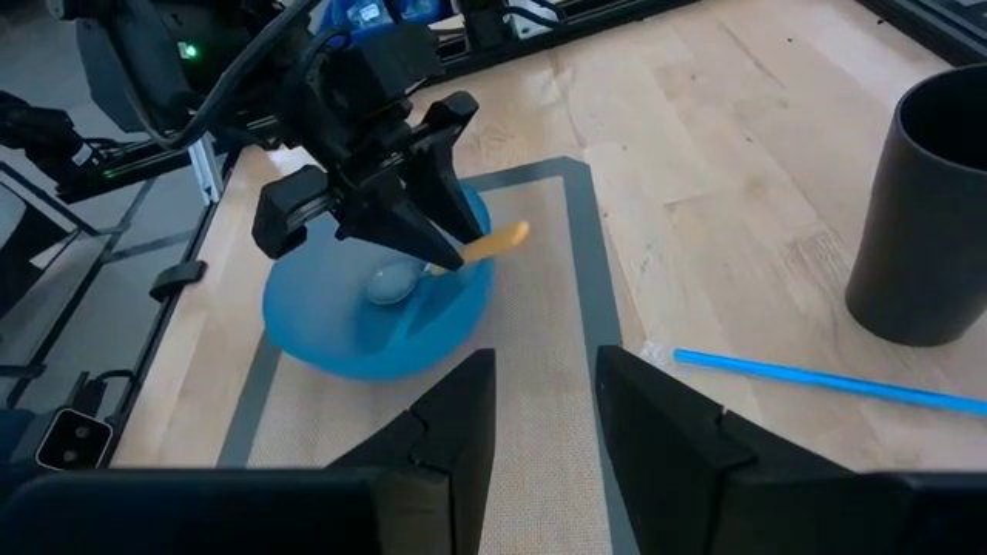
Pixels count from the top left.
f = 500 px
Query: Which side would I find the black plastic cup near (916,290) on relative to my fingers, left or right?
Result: Right.
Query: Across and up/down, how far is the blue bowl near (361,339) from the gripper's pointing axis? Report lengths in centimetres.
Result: 11.4 cm to the left, 12.1 cm down.
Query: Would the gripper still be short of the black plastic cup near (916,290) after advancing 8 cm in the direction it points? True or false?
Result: True.
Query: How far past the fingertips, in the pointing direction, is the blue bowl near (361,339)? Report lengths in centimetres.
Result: 24.6 cm.
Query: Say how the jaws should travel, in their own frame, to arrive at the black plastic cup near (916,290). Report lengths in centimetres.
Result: 19.7 cm to the right, 3.5 cm down, 13.2 cm forward.
